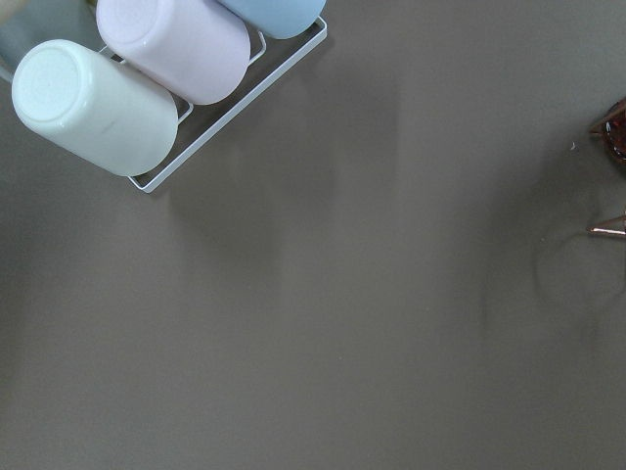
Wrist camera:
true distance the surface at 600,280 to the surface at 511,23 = 24.8 centimeters
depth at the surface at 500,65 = 42.1 centimeters
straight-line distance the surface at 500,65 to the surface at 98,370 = 45.4 centimeters
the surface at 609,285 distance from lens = 39.0 centimeters
